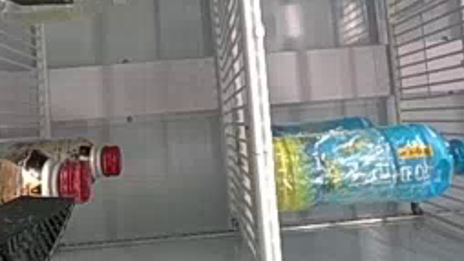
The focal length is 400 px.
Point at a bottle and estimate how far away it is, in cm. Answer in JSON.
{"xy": [375, 165], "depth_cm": 33.2}
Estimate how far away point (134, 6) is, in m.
0.66
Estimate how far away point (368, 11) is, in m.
0.67
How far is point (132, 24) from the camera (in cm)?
65.5
